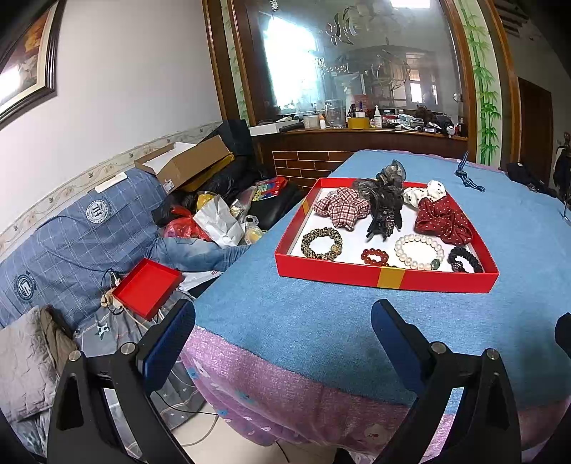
Comparing the white dotted scrunchie near x=425, y=193 and the shallow red cardboard tray near x=385, y=278, the more distant object is the white dotted scrunchie.
Seen from the camera, of the round table near x=321, y=321 and the spot at x=389, y=104 the further one is the spot at x=389, y=104.
Comparing how far the dark red white-dotted scrunchie near x=444, y=221 and the spot at x=426, y=268 are from the camera, the nearer is the spot at x=426, y=268.
Of the spot at x=390, y=99 and the red-checked fabric scrunchie near x=341, y=207, the camera is closer to the red-checked fabric scrunchie near x=341, y=207.
The depth at the spot at x=123, y=159 is 1030 mm.
In the comparison between the spot at x=430, y=118 and the spot at x=273, y=85, the closer to the camera is the spot at x=430, y=118.
From where the picture was taken, the spot at x=197, y=139 is about 1460 mm away.
Measured in 3D, the distance from the white dotted scrunchie near x=425, y=193 to the spot at x=426, y=268 is 168 mm.
